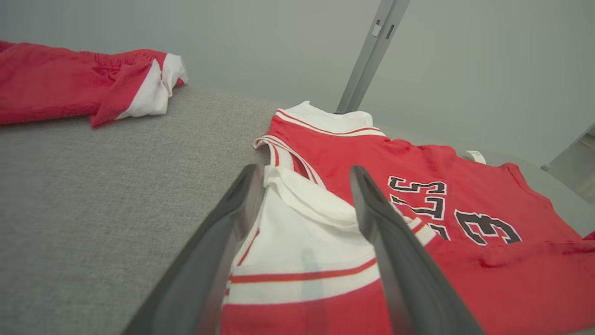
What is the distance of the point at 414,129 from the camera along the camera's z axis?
780 millimetres

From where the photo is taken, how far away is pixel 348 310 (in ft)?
0.420

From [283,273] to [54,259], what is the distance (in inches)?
5.05

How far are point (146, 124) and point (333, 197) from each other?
7.58 inches

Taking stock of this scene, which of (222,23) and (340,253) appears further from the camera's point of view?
(222,23)

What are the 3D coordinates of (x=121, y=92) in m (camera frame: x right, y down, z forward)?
(-0.161, -0.062, 0.202)

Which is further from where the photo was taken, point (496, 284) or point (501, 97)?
point (501, 97)

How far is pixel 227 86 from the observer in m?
0.622

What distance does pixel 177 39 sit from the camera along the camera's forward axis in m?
0.541

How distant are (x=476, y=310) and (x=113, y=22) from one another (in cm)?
78.2

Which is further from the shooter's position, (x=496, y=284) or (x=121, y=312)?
(x=496, y=284)

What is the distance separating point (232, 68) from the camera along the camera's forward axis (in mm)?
595

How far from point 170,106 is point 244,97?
107 mm

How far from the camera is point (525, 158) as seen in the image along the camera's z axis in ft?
3.032

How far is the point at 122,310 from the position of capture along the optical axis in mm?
111

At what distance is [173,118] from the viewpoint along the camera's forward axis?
0.238 meters

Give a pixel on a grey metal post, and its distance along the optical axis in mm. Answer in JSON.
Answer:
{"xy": [371, 46], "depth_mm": 596}

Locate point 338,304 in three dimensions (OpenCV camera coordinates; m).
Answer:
(0.024, 0.083, 0.129)
